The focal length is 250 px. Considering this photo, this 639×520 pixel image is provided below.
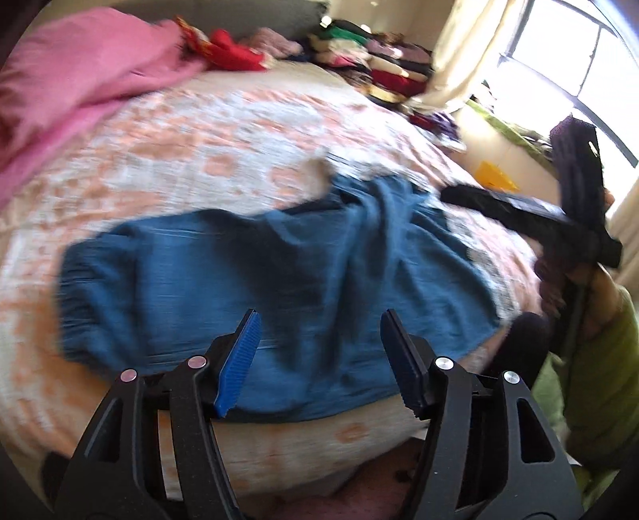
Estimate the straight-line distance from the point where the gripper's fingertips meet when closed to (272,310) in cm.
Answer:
6.4

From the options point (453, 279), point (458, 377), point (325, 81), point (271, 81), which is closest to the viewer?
point (458, 377)

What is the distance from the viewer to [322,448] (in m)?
0.155

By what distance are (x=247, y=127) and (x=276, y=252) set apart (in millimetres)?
300

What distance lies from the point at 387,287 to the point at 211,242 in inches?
6.64

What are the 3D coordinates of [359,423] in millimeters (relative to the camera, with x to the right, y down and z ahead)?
(34, 142, 171)

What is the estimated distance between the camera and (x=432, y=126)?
1.375m

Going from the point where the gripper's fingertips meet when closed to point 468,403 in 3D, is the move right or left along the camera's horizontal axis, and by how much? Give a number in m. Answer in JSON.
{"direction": "right", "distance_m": 0.043}

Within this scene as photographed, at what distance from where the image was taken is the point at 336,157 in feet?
1.294

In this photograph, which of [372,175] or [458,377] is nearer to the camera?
[458,377]

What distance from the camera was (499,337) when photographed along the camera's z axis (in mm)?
277

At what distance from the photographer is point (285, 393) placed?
0.150 metres

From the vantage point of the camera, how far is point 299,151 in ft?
1.212

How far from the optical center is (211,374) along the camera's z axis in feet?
0.226

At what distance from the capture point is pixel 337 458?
15.9 centimetres

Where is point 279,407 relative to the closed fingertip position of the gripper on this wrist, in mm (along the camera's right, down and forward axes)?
(-26, 68, 12)

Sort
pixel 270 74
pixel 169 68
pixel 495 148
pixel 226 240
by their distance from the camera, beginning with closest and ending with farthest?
pixel 226 240 < pixel 169 68 < pixel 270 74 < pixel 495 148

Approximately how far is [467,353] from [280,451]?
0.220 meters

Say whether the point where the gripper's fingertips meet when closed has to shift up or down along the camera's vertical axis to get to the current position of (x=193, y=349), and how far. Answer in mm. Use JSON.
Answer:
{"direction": "down", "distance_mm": 25}

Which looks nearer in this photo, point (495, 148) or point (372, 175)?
point (372, 175)

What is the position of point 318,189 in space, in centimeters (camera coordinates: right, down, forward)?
(-0.1, -8.7, 31.5)

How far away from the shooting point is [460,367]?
66mm

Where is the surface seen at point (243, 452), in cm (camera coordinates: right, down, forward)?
(-5.5, 14.4, 13.1)

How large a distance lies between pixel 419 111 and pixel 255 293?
1.784 m

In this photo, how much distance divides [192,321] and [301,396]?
9.2 cm

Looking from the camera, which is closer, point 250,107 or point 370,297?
point 370,297

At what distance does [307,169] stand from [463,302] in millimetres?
277
